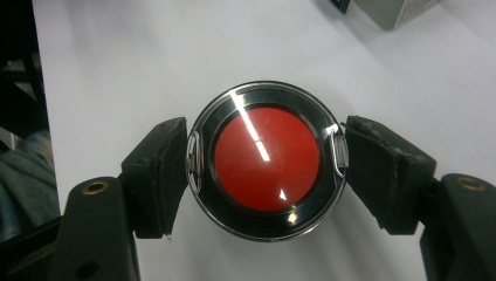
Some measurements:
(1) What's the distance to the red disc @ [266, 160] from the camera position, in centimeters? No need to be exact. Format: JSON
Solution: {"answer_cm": 8}
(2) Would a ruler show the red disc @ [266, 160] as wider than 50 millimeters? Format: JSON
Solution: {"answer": false}
